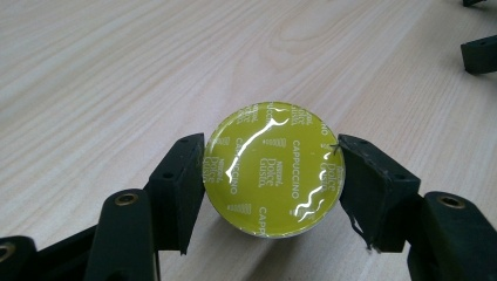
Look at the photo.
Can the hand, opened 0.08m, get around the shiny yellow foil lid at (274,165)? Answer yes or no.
yes

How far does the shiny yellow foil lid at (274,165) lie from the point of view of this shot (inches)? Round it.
3in

